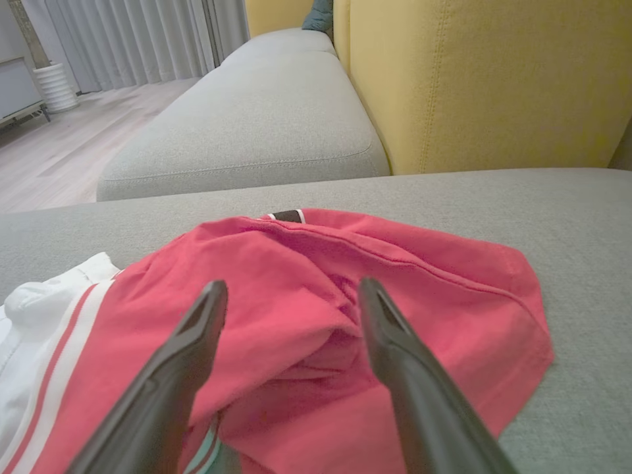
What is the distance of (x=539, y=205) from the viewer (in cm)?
32.2

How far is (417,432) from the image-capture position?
0.065 metres

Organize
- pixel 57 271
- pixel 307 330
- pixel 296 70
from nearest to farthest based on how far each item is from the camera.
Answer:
pixel 307 330 < pixel 57 271 < pixel 296 70

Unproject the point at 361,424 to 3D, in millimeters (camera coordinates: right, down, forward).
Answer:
(19, 79, 133)

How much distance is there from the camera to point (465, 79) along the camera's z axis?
445 mm

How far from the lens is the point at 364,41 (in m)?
0.947

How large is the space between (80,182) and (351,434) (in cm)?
175.1

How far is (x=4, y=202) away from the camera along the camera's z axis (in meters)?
1.345

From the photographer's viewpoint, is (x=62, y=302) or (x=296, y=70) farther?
(x=296, y=70)

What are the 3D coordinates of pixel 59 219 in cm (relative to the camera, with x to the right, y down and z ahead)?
(-32.4, -2.3, 38.3)

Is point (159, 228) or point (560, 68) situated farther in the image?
point (560, 68)

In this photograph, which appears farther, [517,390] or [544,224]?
[544,224]

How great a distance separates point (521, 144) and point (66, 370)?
1.852 ft

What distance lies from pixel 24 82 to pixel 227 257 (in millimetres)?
3306

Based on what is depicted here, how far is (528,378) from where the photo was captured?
0.561 feet

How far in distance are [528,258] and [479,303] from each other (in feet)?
0.323

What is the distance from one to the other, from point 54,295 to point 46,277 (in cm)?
14.7

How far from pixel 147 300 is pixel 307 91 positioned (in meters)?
0.778

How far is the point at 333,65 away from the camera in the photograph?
1.148 metres

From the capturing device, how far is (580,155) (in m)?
0.501

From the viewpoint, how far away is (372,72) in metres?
0.802

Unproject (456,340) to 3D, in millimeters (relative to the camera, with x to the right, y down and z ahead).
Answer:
(72, 54, 169)

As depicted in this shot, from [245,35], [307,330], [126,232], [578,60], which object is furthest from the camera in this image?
[245,35]
